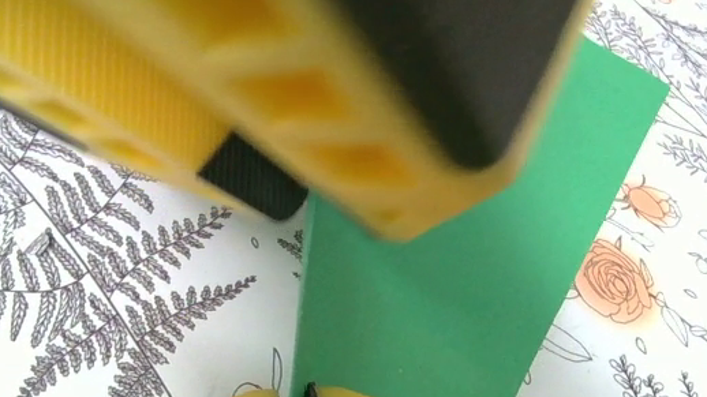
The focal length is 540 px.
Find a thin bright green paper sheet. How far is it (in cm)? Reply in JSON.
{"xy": [430, 325], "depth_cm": 13.7}
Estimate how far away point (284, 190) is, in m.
0.092
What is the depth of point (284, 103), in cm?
4.4
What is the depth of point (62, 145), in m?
0.147
